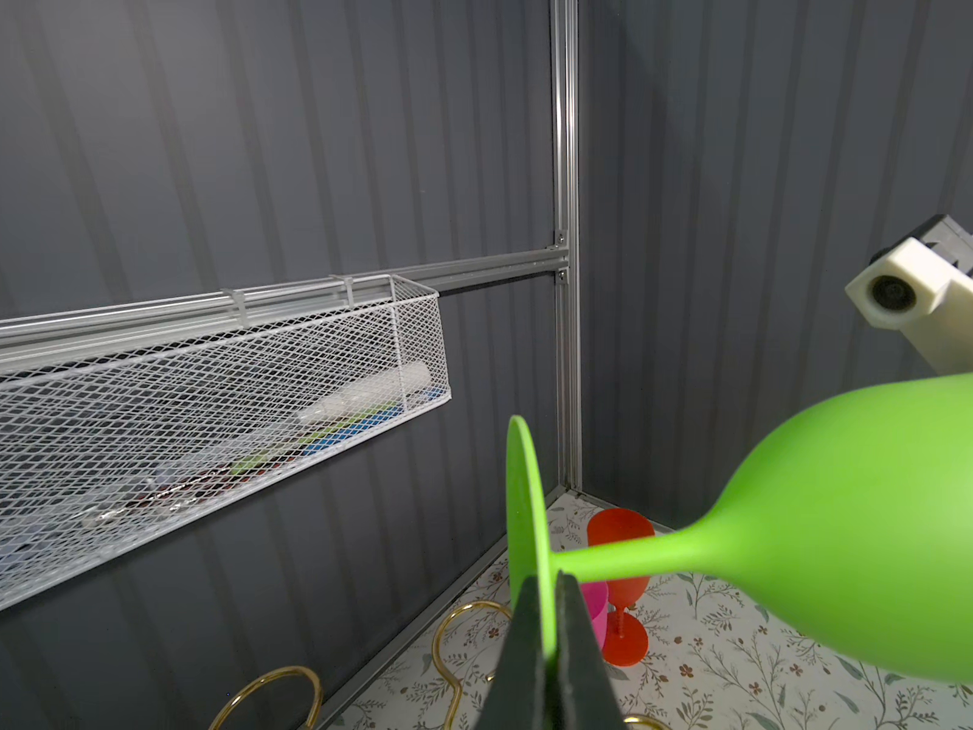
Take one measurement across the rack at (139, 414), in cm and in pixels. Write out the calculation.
True size ≈ 16.0 cm
Edges: (129, 307), (222, 507)
Size in the image = sqrt((222 - 129)^2 + (507 - 307)^2) = 221 px
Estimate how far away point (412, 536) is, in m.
0.59
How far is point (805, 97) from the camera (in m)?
0.51
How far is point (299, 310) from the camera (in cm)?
39.8
